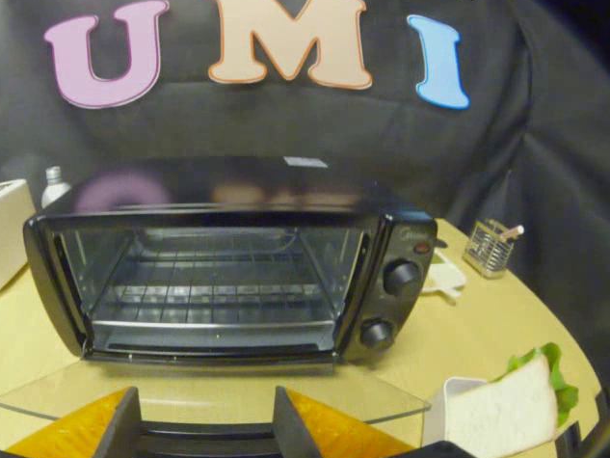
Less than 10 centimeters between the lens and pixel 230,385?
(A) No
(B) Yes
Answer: (A)
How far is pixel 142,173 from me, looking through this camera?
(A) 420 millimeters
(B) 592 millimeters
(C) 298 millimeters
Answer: (C)
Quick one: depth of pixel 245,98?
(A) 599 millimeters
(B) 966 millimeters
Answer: (A)
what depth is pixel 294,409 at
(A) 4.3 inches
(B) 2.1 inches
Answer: (A)
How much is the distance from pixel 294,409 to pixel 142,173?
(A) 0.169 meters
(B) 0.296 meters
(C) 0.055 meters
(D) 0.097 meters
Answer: (B)
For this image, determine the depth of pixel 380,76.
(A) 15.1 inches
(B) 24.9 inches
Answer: (B)
